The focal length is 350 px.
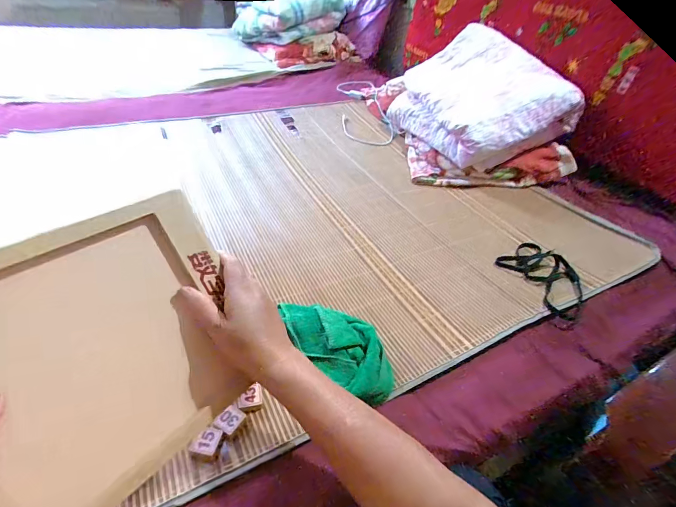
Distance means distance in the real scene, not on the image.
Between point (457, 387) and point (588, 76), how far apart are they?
0.935m

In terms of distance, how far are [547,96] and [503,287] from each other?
0.572 m

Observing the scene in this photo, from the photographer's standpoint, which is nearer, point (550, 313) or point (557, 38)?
point (550, 313)

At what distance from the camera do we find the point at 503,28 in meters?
1.046

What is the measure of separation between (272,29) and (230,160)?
101.8 cm

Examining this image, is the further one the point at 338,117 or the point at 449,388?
the point at 338,117

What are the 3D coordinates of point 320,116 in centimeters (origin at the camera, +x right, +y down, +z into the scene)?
(-5.9, -45.3, 114.7)

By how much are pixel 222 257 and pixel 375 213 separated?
463 millimetres

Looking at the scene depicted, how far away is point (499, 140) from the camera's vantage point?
0.867 metres

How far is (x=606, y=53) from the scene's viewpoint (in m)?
0.872

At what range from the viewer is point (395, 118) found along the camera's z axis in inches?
43.15

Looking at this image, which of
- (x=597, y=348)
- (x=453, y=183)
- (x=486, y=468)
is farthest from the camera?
(x=453, y=183)

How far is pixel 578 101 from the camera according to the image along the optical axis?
897 mm

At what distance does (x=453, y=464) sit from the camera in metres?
0.428

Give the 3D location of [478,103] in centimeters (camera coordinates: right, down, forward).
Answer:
(35.0, -37.5, 87.1)

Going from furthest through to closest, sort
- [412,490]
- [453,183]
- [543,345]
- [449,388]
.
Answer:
[453,183] → [543,345] → [449,388] → [412,490]

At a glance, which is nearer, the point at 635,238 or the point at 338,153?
the point at 635,238

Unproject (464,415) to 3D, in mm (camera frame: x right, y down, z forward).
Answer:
(170, 218, 468)

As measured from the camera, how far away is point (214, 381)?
36.6 centimetres

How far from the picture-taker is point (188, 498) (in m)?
0.359

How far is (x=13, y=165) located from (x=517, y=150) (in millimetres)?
1193

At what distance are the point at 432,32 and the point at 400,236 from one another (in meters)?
0.946

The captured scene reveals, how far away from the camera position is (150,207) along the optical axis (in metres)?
0.354
